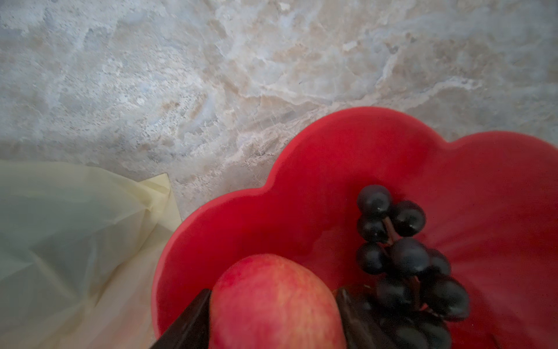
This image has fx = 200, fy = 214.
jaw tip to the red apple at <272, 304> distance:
3.0 cm
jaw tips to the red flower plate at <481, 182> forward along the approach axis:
2.9 cm
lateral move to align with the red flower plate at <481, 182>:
Right by 10.8 cm
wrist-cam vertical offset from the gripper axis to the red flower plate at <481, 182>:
Up by 4.3 cm
